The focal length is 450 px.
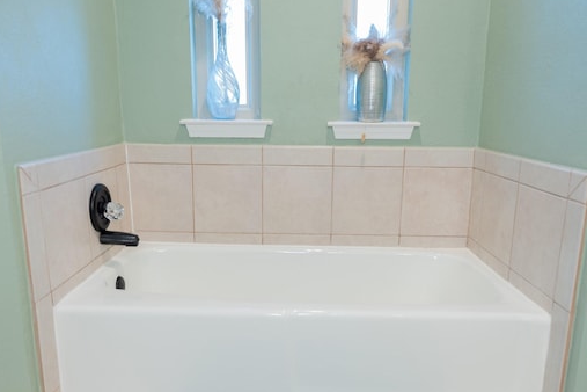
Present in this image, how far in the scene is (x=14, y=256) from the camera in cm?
128

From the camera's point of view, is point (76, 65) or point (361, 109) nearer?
point (76, 65)

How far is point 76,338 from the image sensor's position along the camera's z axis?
1469 millimetres

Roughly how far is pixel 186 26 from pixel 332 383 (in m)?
1.61

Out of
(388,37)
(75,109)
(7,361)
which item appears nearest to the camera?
(7,361)

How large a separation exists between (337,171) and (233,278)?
0.71m

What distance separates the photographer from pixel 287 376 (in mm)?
1467

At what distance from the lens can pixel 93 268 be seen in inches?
68.7

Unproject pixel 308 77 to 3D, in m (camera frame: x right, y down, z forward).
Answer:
(0.07, -0.53, 2.05)

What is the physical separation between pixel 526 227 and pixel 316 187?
900 mm

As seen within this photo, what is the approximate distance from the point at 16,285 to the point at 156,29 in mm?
1265

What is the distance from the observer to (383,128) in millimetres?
2042

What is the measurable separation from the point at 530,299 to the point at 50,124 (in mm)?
1715

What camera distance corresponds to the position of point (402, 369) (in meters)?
1.46

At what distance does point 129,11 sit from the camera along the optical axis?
2027 mm

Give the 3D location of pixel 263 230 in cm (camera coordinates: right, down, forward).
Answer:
(-15, 17, 216)

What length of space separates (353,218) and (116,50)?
4.37ft

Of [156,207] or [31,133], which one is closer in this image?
[31,133]

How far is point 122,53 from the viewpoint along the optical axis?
206 cm

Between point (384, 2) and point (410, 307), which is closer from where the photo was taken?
point (410, 307)

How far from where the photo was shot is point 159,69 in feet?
6.78

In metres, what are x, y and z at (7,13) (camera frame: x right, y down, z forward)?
(-0.79, -0.50, 1.26)

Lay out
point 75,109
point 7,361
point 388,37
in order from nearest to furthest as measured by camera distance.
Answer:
point 7,361 < point 75,109 < point 388,37
